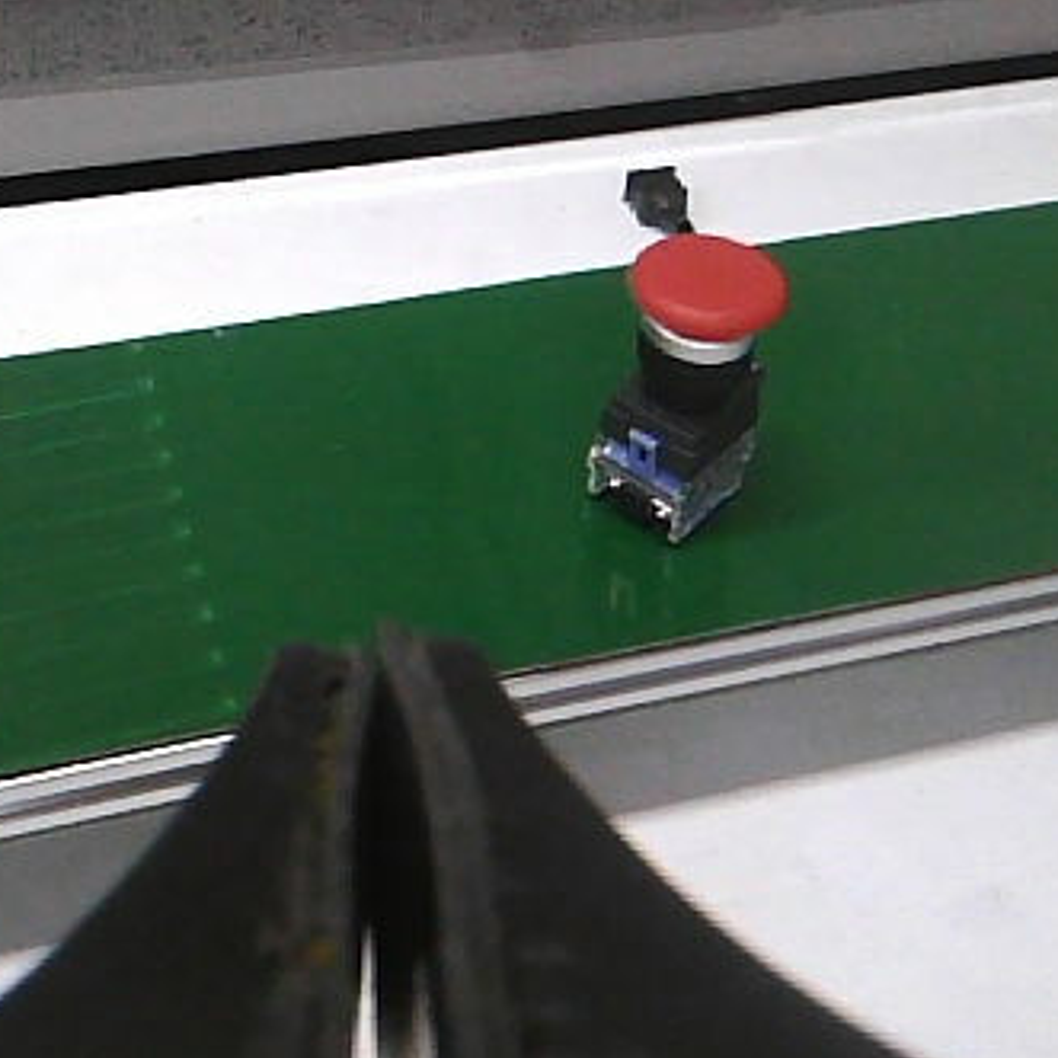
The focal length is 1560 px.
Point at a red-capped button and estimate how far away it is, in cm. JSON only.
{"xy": [698, 282], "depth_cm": 37.4}
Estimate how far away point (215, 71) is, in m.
0.625
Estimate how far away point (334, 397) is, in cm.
45.7
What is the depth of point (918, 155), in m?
0.690
